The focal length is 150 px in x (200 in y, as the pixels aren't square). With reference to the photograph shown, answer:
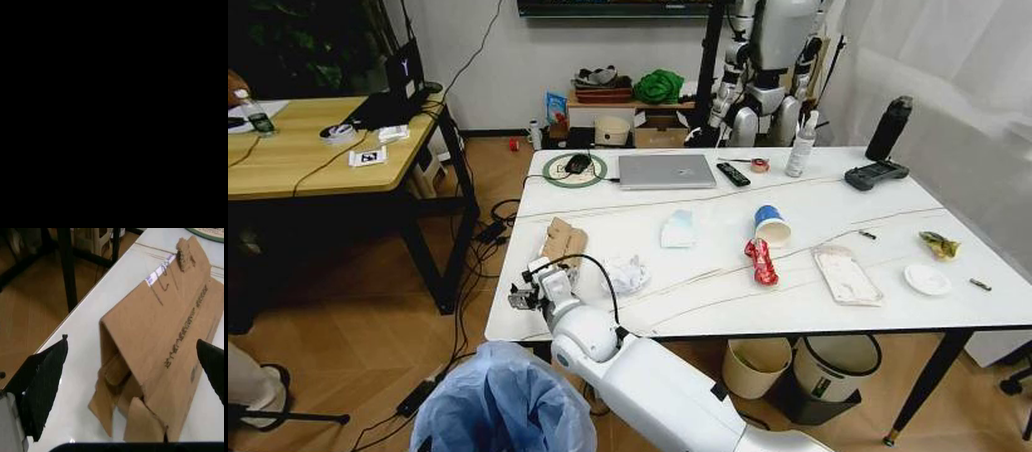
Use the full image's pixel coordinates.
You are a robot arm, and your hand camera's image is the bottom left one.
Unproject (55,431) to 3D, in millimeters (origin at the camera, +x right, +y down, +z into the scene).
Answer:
(-52, 63, 140)

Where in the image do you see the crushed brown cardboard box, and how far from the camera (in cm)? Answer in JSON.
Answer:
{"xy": [164, 344], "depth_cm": 13.4}

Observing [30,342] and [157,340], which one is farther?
[30,342]

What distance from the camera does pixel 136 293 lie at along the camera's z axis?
5.27 inches

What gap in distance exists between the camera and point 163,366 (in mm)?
128

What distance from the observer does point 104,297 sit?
24.4cm

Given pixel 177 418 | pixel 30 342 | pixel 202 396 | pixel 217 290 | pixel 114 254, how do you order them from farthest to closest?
pixel 114 254
pixel 30 342
pixel 217 290
pixel 202 396
pixel 177 418

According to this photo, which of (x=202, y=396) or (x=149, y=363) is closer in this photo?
(x=149, y=363)

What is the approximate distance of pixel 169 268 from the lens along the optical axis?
0.557 feet

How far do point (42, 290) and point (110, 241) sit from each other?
1073 millimetres

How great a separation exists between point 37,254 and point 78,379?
6.340ft

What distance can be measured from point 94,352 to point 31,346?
3.679ft

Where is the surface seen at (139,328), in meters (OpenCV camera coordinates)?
(0.023, -0.007, 0.125)

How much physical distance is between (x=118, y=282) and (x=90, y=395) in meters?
0.166

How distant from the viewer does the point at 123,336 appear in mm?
116

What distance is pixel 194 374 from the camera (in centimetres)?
14.6

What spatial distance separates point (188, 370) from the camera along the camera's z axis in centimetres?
13.7

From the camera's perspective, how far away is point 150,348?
0.125 m
